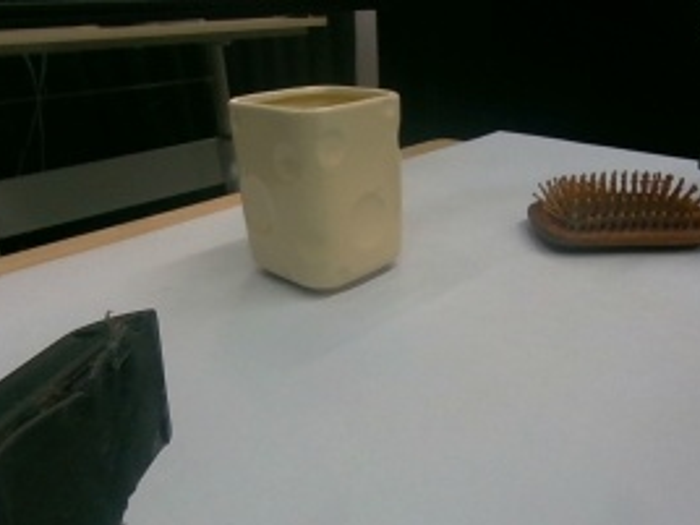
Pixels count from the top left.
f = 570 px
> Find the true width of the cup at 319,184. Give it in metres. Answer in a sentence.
I'd say 0.100 metres.
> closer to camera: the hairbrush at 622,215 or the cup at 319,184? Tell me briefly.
the cup
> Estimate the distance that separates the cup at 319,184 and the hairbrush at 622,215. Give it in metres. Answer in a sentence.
That's roughly 0.219 metres.
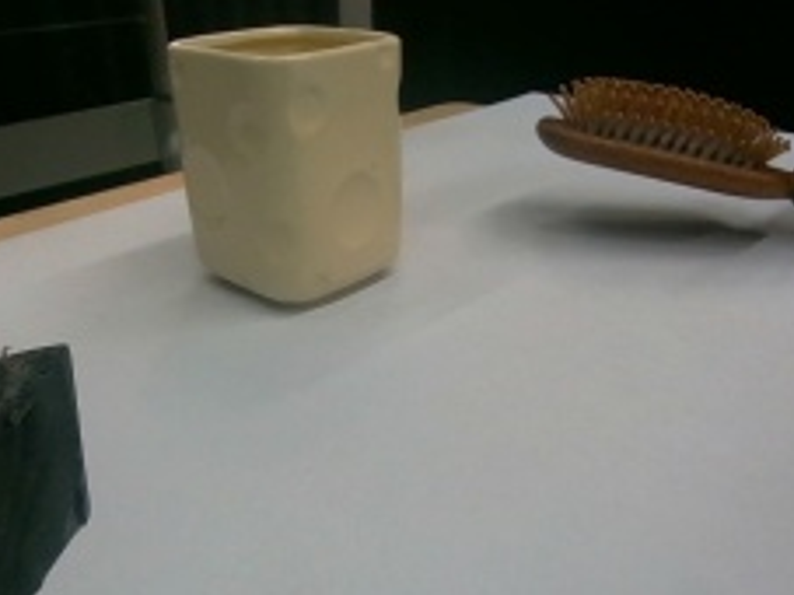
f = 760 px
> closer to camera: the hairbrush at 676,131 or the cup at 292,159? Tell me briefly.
the cup
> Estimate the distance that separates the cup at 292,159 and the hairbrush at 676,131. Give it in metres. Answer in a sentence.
That's roughly 0.207 metres.
